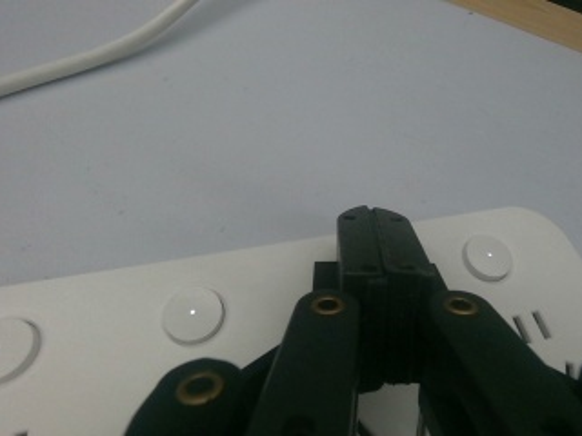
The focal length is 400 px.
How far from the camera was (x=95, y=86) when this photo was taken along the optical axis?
188mm

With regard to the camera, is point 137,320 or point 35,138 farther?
point 35,138

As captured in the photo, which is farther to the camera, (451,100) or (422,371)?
(451,100)

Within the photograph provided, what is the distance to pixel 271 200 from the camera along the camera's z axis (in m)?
0.158

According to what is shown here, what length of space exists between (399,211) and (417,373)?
9.1cm

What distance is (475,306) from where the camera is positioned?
67 millimetres

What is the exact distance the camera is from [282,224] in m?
0.153

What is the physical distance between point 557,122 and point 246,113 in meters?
0.160

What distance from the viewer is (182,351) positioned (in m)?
0.098

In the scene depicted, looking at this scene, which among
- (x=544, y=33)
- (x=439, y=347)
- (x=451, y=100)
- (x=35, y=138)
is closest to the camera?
(x=439, y=347)

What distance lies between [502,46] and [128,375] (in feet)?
0.835

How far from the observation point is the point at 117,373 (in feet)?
0.310

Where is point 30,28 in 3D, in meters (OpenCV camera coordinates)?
(-0.129, -0.095, 0.208)

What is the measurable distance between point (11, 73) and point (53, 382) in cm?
15.8

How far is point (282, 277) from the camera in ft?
0.358

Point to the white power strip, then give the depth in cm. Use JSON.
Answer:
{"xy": [213, 335], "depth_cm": 10.0}

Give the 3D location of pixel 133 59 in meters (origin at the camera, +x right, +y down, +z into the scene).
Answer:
(-0.076, -0.078, 0.200)

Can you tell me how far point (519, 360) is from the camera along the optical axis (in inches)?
2.14
